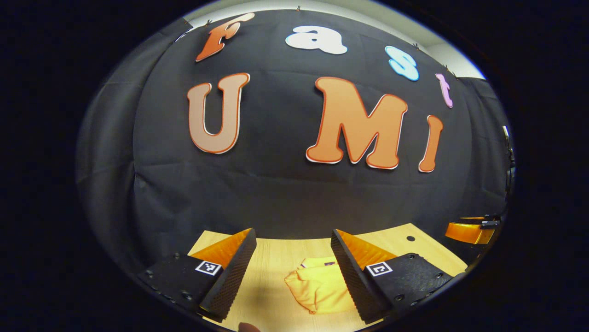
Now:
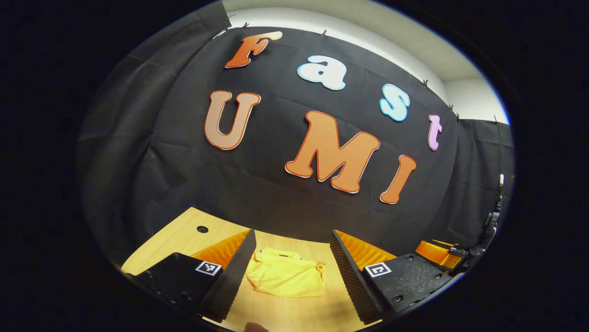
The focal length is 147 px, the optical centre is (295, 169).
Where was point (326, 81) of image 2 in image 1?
[323, 47]
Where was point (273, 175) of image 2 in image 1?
[291, 170]
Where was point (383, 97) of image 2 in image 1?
[390, 58]
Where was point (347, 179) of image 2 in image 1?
[383, 153]
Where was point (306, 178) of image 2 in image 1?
[336, 163]
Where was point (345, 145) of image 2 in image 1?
[372, 111]
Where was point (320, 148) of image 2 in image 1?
[344, 121]
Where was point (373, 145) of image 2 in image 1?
[401, 108]
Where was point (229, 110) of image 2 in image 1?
[213, 103]
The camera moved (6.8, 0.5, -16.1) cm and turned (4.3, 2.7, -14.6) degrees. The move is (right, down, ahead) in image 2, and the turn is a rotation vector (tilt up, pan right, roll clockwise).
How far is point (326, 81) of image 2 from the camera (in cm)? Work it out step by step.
Match in image 1: (323, 47)
Lens distortion: too large to triangulate
Depth ~ 55.3 cm
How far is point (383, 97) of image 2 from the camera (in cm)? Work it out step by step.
Match in image 1: (390, 58)
Lens distortion: too large to triangulate
Depth ~ 56.6 cm
